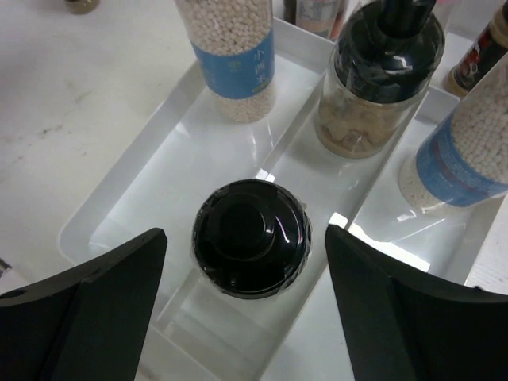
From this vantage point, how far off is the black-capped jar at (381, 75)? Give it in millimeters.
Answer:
168 mm
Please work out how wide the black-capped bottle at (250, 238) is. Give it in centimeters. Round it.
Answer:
5 cm
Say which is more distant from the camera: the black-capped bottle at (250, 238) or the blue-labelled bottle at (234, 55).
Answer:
the blue-labelled bottle
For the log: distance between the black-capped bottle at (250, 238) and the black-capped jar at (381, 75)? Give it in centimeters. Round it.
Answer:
12 cm
